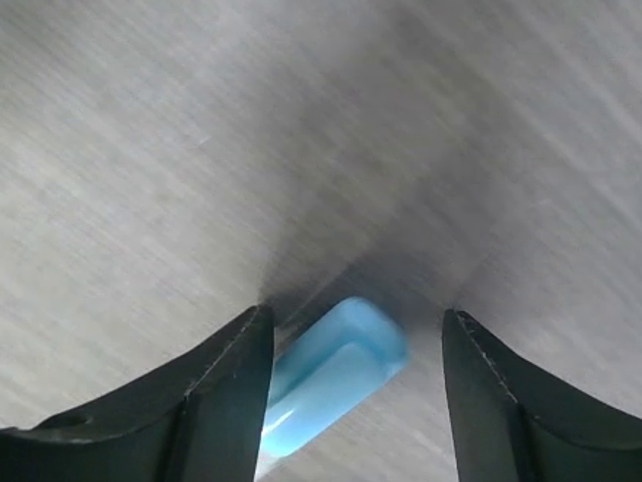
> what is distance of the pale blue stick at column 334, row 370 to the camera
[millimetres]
Approximately 135 mm.
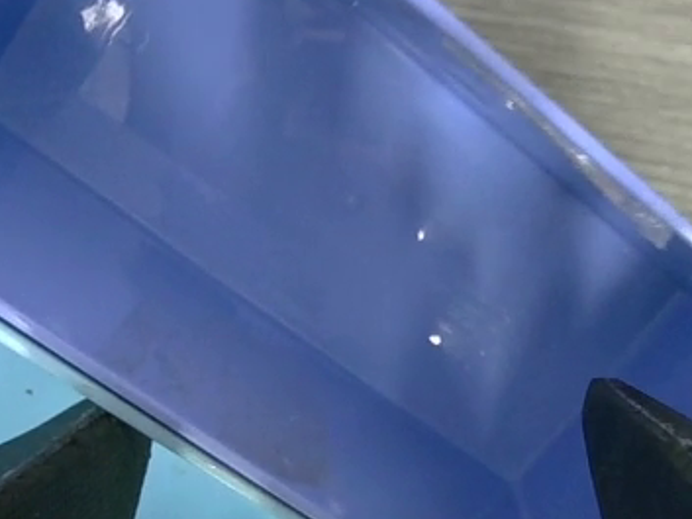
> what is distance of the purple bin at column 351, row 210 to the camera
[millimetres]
Approximately 185 mm.
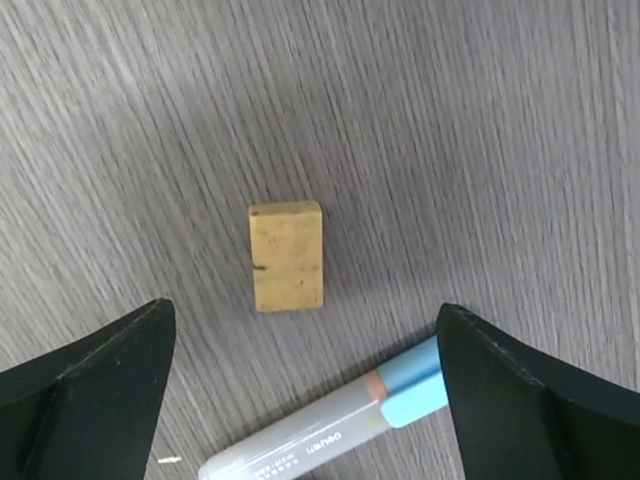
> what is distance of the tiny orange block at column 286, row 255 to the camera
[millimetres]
Approximately 157 mm.
